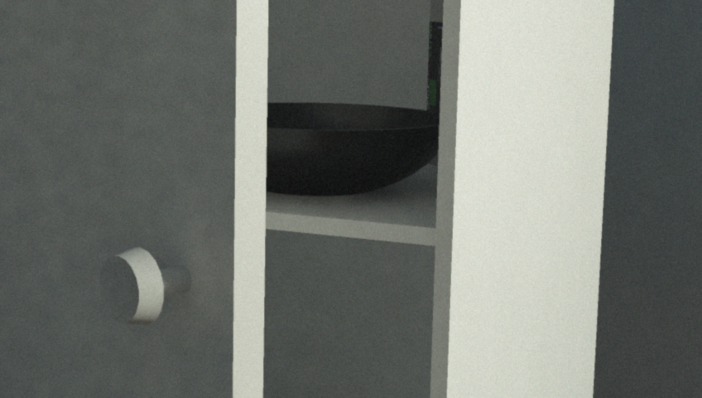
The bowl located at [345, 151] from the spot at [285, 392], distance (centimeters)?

About 38.4 cm apart.

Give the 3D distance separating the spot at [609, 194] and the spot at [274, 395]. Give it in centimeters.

Looks like 98.7 cm.

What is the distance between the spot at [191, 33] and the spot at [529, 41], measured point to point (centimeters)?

Approximately 24.3 cm.

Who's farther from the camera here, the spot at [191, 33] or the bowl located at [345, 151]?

My answer is the bowl located at [345, 151].

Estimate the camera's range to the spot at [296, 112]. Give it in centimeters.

Somewhere near 75.9 cm.

